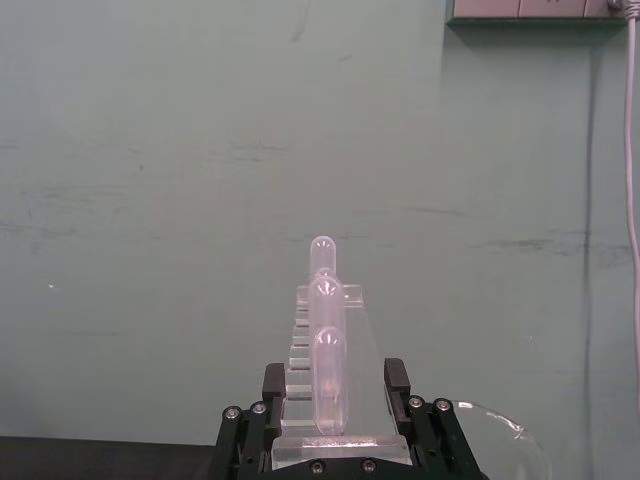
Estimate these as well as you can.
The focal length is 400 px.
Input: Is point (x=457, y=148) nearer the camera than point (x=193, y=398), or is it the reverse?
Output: point (x=457, y=148)
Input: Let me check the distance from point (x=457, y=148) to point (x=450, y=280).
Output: ~199 mm
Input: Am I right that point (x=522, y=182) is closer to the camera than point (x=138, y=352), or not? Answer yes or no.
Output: yes
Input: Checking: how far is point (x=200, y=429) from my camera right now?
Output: ~714 mm
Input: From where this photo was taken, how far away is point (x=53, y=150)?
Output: ~587 mm
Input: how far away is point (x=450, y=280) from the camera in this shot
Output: ~608 mm
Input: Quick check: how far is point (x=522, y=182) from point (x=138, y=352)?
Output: ~677 mm
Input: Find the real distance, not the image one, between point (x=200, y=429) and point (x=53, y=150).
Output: ~530 mm
